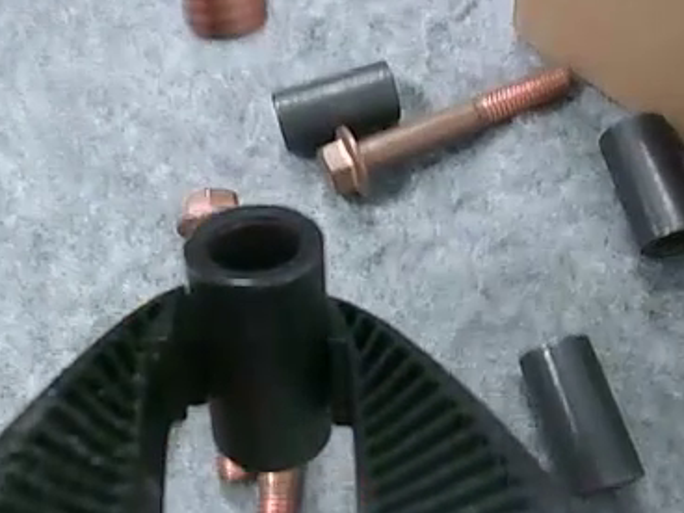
<question>How much distance lies between the surface at 333,52 and the surface at 367,157, point to point?</question>
<answer>4.6 centimetres</answer>
<question>How much distance lies between the surface at 155,443 and the surface at 108,289, point to point?</question>
<answer>13.9 centimetres</answer>
<question>How much distance lies between the surface at 407,84 and the surface at 116,222, point to point?</question>
<answer>9.5 centimetres</answer>
<question>Say the depth of the surface at 407,84.</question>
<answer>24.9 centimetres</answer>
<question>Between the surface at 333,52 and the surface at 155,443, what's closest to the camera?</question>
<answer>the surface at 155,443</answer>
<question>Guess how far the surface at 108,289 is from the lens.</question>
<answer>23.7 centimetres</answer>
<question>how far away is the surface at 116,222 from the camera in this shot</question>
<answer>24.4 centimetres</answer>
<question>Looking at this photo, what's the depth of the surface at 463,184?</question>
<answer>23.7 centimetres</answer>
